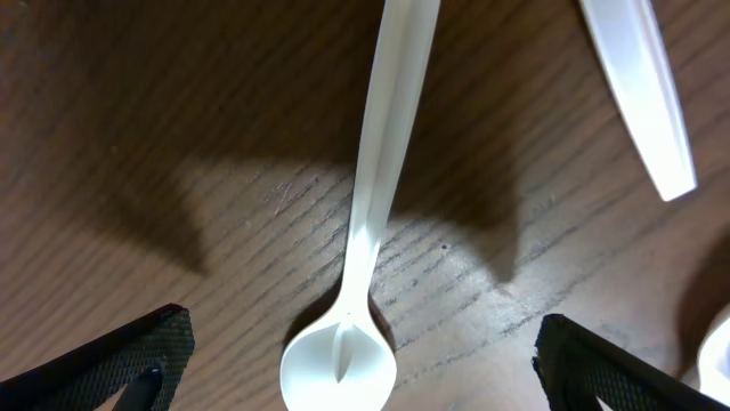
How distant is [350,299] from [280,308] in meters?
0.02

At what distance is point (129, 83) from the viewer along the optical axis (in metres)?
0.09

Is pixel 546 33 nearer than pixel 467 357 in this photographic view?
Yes

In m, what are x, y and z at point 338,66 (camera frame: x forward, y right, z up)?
(0.085, -0.005, 0.031)

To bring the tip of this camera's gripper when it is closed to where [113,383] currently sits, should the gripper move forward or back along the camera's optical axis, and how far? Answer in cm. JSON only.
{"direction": "back", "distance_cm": 2.6}

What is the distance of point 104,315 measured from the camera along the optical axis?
11.8 centimetres

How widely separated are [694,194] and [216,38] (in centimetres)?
12.4

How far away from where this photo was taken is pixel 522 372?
12.1 centimetres

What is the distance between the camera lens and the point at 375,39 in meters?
0.08

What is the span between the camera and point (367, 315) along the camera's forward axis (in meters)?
0.11

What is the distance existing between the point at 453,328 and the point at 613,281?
48 millimetres

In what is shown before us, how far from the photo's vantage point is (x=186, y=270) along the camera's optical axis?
0.11m

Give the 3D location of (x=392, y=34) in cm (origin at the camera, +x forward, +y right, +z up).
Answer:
(8.2, 0.7, 3.7)

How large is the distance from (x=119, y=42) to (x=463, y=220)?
9.4cm

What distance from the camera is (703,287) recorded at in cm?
10.5

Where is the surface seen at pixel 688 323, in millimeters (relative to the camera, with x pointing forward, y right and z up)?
(111, 99, -36)

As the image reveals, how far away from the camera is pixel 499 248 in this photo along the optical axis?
0.337 feet

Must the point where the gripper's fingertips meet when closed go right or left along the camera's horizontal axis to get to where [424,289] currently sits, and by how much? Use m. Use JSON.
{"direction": "right", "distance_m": 0.019}

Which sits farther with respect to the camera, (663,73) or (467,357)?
(467,357)

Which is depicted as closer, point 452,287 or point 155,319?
point 155,319

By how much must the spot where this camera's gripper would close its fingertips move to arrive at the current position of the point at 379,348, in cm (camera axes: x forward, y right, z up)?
(2.1, 0.6, -1.1)

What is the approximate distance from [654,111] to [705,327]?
73 millimetres

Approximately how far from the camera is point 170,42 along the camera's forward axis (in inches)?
3.31

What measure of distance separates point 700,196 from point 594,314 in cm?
4.2

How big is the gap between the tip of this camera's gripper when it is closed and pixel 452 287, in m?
0.03
